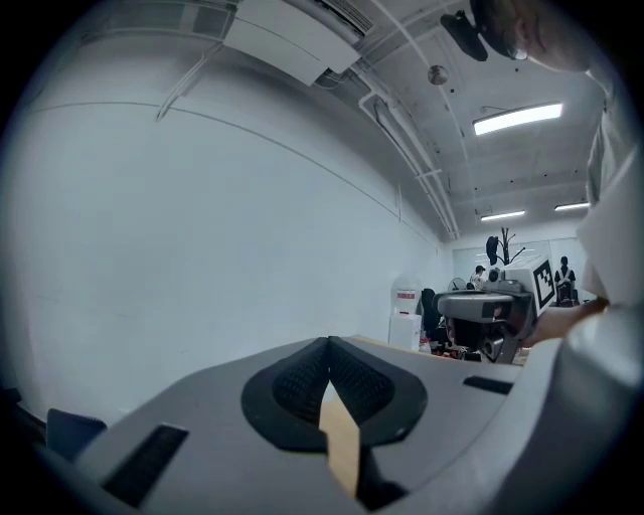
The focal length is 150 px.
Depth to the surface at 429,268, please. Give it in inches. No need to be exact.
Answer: 107 in
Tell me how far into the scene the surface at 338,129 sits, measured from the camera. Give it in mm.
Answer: 1309 mm
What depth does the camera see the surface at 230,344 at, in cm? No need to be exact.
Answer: 65 cm
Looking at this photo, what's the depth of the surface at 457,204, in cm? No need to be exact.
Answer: 328 cm
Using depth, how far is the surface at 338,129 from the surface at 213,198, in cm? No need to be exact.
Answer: 144 cm
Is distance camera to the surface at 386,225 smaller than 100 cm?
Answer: no
